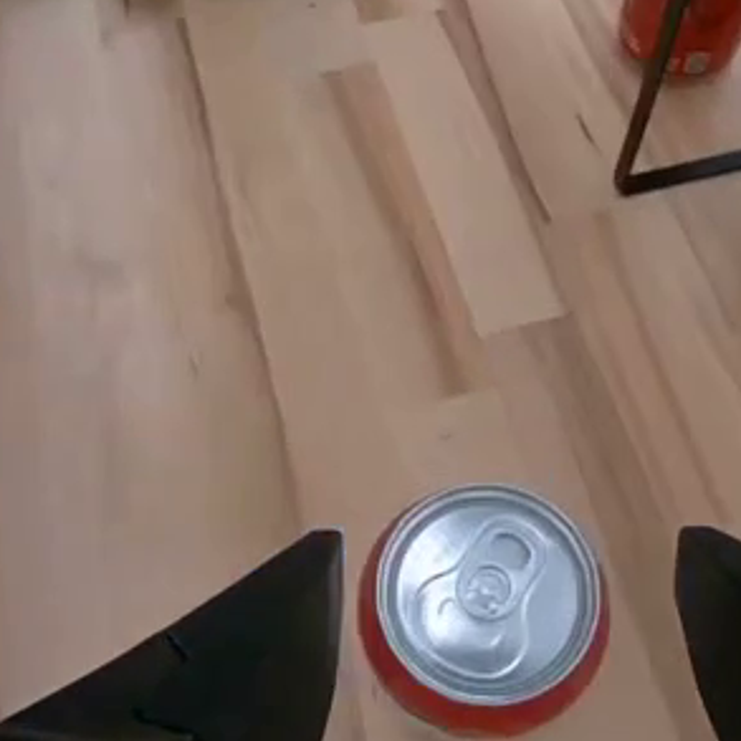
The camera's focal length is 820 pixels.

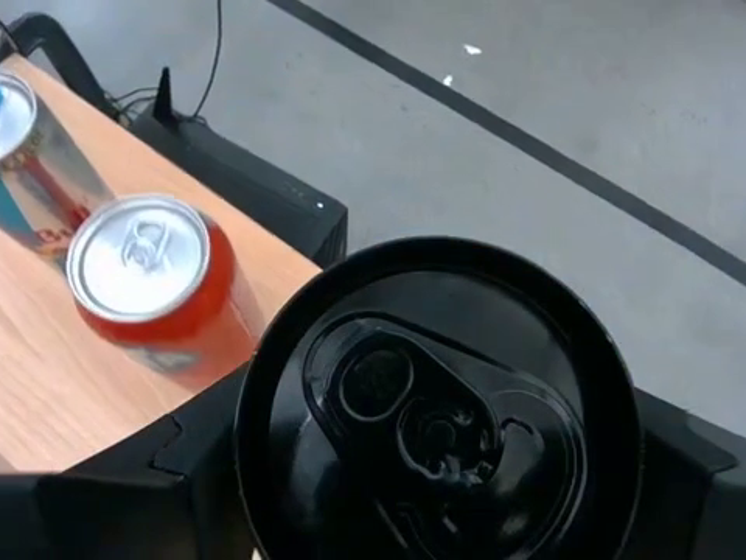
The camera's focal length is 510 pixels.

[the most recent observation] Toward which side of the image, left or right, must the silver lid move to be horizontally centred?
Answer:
Right
